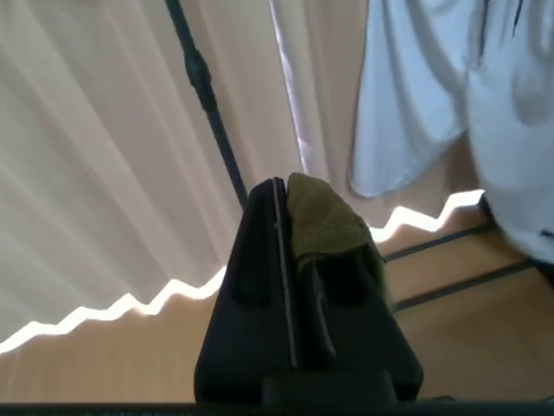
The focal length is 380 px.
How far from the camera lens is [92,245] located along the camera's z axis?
107.6cm

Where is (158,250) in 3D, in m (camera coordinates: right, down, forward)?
(-0.381, 0.136, 1.211)

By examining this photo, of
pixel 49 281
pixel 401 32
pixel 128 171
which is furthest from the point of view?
pixel 49 281

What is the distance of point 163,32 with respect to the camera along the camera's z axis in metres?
0.715

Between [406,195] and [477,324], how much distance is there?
420 mm

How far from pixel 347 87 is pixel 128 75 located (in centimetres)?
48.6

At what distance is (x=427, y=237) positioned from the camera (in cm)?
127.0

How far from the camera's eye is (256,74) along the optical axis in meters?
0.825

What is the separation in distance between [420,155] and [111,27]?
74.7cm

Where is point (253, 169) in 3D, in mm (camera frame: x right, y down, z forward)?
(-67, -109, 1070)

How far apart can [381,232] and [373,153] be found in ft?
1.378

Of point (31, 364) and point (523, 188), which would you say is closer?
point (523, 188)

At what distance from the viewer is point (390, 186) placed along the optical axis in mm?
1079

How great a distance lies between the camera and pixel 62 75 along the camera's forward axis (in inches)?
27.96

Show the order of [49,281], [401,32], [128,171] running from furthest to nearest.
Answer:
[49,281], [128,171], [401,32]

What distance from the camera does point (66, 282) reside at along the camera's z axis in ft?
3.897

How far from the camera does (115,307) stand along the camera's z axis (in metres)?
1.356

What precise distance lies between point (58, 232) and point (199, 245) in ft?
1.337

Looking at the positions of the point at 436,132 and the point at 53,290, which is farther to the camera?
the point at 53,290

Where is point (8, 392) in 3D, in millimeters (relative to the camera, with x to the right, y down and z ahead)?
(-938, 645, 1274)

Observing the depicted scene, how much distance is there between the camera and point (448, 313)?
1.097 meters

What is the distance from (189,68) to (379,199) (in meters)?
0.782
